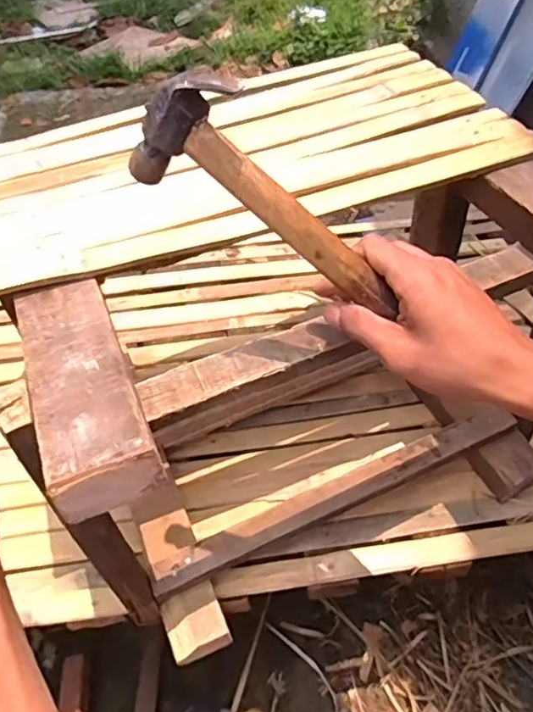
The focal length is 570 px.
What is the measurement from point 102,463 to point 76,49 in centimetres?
267.7

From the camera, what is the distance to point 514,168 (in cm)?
49.2

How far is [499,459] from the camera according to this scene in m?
0.662

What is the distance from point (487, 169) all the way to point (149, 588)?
511 mm

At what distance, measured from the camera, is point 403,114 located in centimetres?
55.3

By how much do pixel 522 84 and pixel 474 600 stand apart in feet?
4.078

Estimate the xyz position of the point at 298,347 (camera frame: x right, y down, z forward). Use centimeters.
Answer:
(2.4, -0.8, 42.2)

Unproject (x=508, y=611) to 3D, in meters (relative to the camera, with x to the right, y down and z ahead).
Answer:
(0.381, 0.398, 0.917)

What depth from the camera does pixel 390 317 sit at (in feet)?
1.160

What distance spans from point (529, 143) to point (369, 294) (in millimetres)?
276

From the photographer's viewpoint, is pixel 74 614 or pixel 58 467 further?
pixel 74 614

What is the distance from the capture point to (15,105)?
6.864 feet

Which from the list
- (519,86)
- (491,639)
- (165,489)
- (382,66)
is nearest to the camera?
(382,66)

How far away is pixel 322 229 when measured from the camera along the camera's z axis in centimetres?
33.9

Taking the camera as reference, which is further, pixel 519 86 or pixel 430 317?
pixel 519 86

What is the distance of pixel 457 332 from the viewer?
0.320 m

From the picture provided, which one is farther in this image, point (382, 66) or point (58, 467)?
point (382, 66)

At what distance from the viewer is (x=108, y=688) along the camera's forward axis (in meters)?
0.891

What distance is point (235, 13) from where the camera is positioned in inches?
99.69

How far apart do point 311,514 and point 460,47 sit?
1438 millimetres

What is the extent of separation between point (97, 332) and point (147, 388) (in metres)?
0.051

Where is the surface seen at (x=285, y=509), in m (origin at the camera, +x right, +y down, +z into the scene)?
(0.022, 0.167, 0.646)

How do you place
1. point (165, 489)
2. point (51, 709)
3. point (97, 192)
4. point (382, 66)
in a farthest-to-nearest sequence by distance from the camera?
1. point (165, 489)
2. point (382, 66)
3. point (97, 192)
4. point (51, 709)
